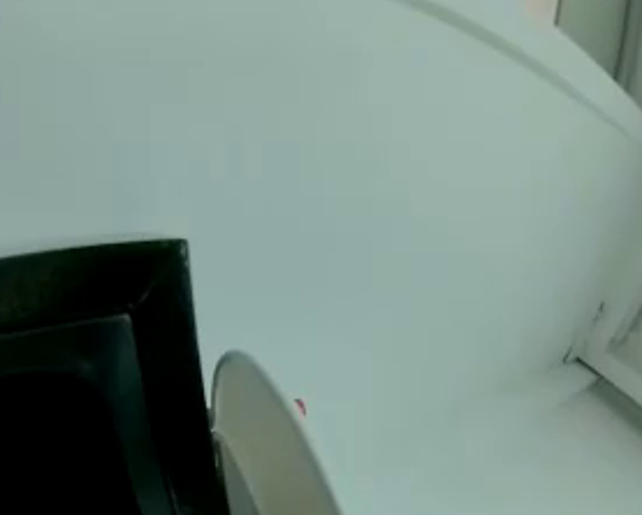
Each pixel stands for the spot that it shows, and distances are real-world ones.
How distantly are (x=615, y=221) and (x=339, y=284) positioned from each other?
1177 mm

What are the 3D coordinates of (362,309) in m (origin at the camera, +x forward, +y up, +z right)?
(0.624, -0.091, 0.075)

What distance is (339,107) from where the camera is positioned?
0.49 metres

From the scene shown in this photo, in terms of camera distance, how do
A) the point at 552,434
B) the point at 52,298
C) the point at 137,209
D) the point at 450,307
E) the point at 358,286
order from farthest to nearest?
1. the point at 552,434
2. the point at 450,307
3. the point at 358,286
4. the point at 137,209
5. the point at 52,298

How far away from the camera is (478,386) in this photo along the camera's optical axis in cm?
98.6

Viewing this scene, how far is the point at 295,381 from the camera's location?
59.4cm

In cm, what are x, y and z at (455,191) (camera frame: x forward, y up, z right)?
(64.5, 12.8, 24.4)

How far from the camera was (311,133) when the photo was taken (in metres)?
0.48

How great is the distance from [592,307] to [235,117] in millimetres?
1549

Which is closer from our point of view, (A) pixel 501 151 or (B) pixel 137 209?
(B) pixel 137 209

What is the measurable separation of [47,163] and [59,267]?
1.126 ft

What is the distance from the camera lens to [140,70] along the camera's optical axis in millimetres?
360

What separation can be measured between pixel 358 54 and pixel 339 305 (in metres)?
0.38

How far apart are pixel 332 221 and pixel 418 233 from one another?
0.18 m

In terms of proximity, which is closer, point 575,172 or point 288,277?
point 288,277

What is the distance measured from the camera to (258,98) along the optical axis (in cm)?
43.4

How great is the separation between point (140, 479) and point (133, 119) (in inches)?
15.13

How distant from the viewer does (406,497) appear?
0.71 metres

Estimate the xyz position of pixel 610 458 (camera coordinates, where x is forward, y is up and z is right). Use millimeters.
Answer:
(922, -645, 1077)

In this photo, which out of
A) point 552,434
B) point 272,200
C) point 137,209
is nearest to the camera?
point 137,209

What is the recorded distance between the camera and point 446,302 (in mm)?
745

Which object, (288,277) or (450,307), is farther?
(450,307)

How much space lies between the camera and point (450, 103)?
0.57 m
